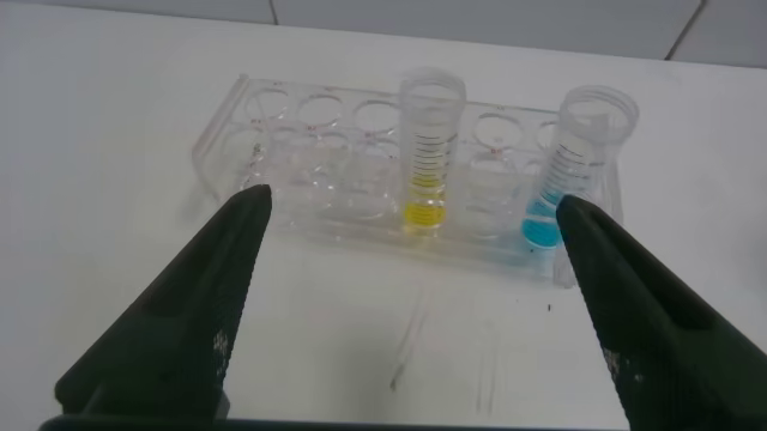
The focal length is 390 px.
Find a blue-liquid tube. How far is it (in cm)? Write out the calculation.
Position in the image: (571, 147)
Opposite edges: (549, 152), (600, 181)
Size in the image = sqrt((600 - 549)^2 + (181 - 152)^2) = 59 px
Actual size: about 2.7 cm
Depth = focal length * actual size / size in the image = 390 * 2.7 / 59 = 17.8 cm
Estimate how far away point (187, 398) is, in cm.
7.0
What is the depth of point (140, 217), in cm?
29.1
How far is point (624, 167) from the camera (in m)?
0.305
